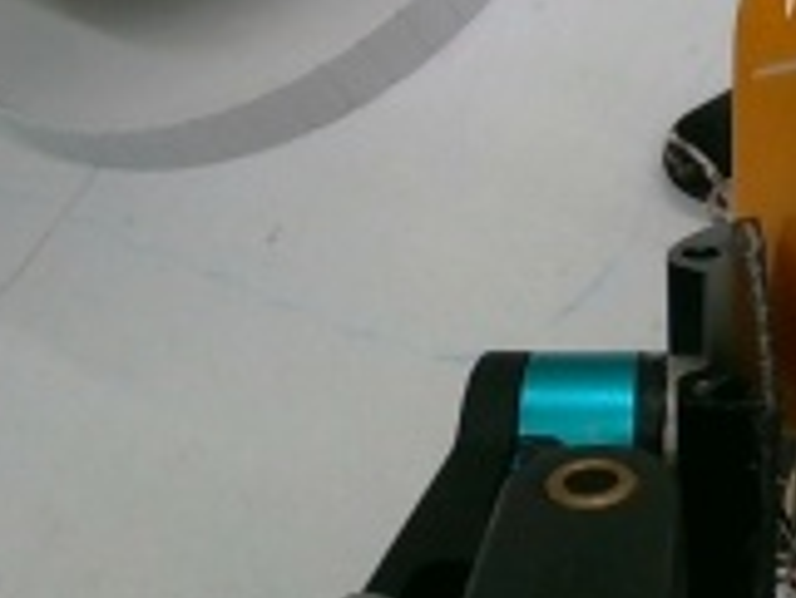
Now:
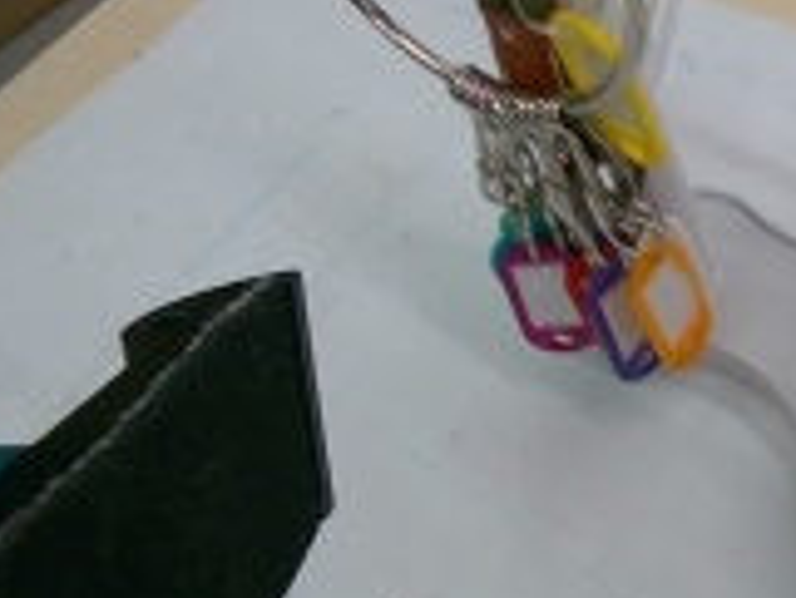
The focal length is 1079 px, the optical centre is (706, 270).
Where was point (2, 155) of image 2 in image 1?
out of view
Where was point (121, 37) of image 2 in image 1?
out of view
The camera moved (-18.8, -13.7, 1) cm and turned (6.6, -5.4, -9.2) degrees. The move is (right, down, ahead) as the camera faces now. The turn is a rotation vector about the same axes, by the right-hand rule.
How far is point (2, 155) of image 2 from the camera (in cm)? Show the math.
Match in image 1: out of view, so can't triangulate
Depth ≈ 49.9 cm
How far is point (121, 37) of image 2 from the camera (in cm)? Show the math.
Match in image 1: out of view, so can't triangulate
Depth ≈ 53.7 cm
